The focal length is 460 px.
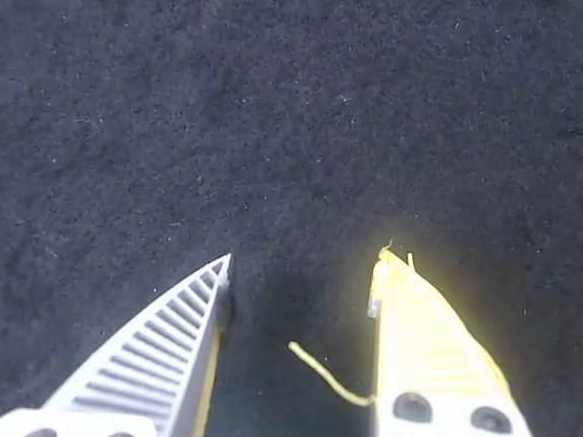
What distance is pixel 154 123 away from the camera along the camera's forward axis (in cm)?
16.2

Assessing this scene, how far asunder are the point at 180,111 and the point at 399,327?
0.108 m

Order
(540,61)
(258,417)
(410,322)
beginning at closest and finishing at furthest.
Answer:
(410,322) < (258,417) < (540,61)

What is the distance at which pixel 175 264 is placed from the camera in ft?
0.505

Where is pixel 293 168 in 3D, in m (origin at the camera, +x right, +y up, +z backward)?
(0.001, 0.018, -0.165)

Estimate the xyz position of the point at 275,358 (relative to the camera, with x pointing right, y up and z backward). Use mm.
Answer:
(-5, -46, -152)

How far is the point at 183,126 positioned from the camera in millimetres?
163

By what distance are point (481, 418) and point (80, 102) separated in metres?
0.153

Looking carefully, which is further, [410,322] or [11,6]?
[11,6]

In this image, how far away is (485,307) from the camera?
164mm

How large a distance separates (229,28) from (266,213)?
0.237 ft

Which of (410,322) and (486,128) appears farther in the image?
(486,128)

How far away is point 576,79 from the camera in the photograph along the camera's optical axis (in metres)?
0.186

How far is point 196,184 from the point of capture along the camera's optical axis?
160 millimetres

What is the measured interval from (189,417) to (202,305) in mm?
28

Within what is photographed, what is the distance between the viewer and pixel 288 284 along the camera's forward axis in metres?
0.157

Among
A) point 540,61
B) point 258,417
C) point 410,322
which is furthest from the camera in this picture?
point 540,61

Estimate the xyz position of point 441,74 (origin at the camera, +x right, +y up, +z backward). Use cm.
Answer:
(5.8, 5.6, -17.9)

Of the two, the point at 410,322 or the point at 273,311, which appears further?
the point at 273,311

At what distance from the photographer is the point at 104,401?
3.22 inches

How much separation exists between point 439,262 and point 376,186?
0.035 meters

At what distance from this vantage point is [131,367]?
0.090 meters

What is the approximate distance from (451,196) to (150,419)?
5.13 inches
